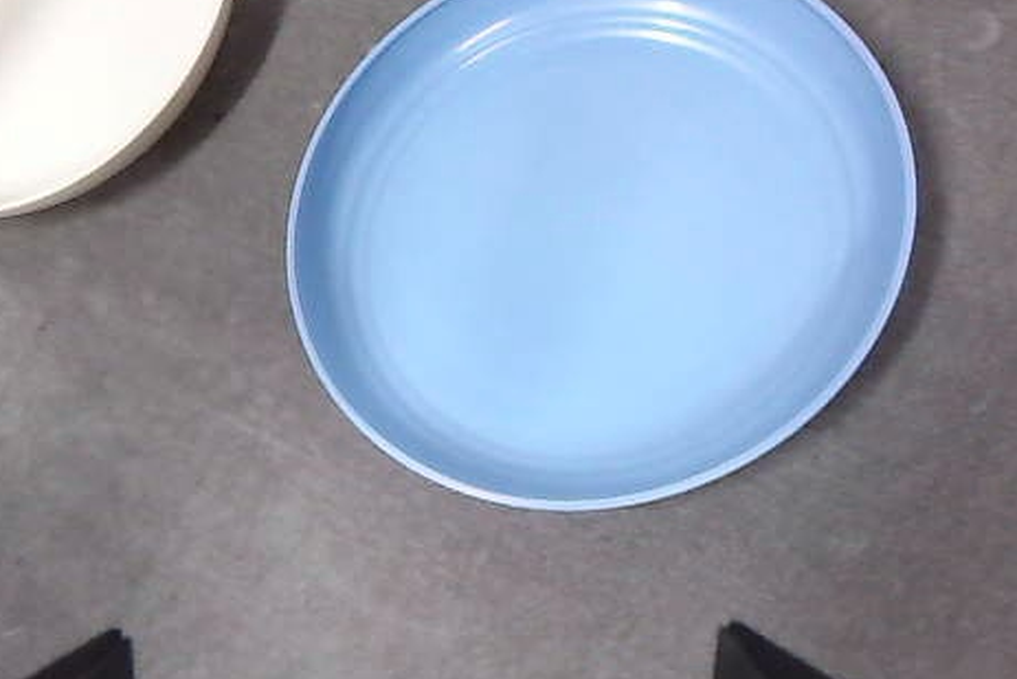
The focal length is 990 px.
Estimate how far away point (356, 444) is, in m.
0.35
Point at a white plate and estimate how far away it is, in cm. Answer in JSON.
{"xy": [29, 49], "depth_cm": 41.7}
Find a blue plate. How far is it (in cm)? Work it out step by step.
Position in the image: (607, 216)
Endpoints: (288, 287), (913, 162)
Size in the image = √((913 - 288)² + (287 - 162)²) = 637 px
Physical size ≈ 20.0 cm
Distance from the camera = focal length · physical size / size in the image = 990 · 20.0 / 637 = 31.1 cm
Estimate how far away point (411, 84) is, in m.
0.36
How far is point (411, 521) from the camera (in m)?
0.33
